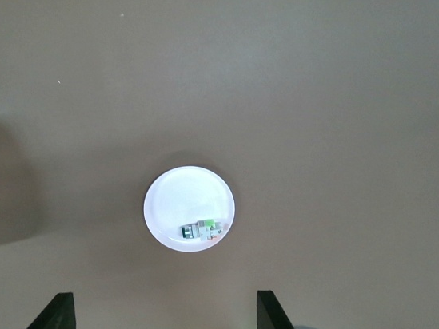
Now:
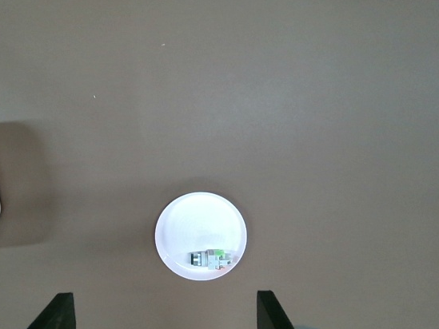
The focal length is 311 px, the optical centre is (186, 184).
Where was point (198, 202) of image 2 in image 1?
[182, 177]
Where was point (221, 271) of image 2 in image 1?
[213, 241]
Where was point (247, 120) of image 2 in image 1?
[221, 87]
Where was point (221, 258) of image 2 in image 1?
[212, 228]
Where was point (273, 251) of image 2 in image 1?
[262, 214]
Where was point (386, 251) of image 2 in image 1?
[373, 200]
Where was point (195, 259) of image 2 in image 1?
[186, 232]
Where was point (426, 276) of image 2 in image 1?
[412, 219]
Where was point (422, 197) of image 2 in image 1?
[405, 143]
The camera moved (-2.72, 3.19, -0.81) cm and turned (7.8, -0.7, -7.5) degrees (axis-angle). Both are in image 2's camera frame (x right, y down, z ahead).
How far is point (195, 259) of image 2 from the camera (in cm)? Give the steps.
Match in image 1: (186, 232)
Lens distortion: small
Without the rotation = (186, 232) rotated by (-7.8, 0.7, 7.5) degrees = (181, 276)
Shift in y = 276 - 259 = 17 px
Pixels from centre = 276 - 184 = 92 px
Depth = (focal length · move down - pixels from centre · move ahead) / shift = (311 · 3.19 - 92 · (-0.81)) / 17 = (992.09 - (-74.52)) / 17 = 1066.61 / 17 = 62.7 cm
